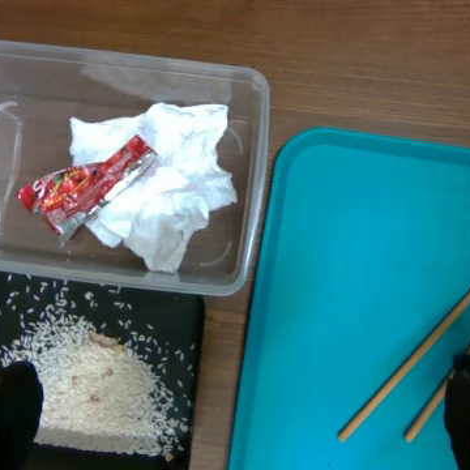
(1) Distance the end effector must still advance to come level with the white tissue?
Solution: About 0.309m, forward only.
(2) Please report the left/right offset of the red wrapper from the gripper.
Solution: 0.163m left or so.
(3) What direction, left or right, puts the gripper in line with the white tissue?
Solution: It's left for the white tissue.
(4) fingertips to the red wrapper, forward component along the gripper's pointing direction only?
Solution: Still 0.311m.
